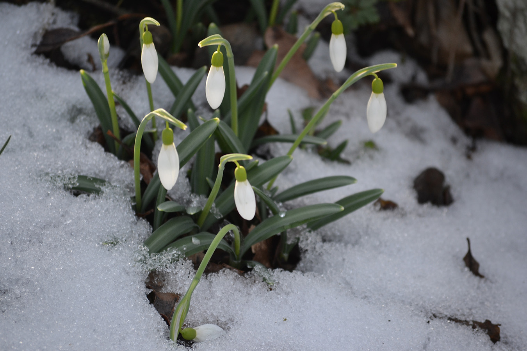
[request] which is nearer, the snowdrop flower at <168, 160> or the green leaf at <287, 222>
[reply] the snowdrop flower
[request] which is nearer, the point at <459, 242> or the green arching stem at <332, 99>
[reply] the green arching stem at <332, 99>
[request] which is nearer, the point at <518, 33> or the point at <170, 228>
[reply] the point at <170, 228>
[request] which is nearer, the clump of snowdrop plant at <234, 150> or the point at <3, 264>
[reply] the point at <3, 264>
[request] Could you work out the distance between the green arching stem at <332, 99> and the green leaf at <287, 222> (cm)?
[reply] about 5.7 cm
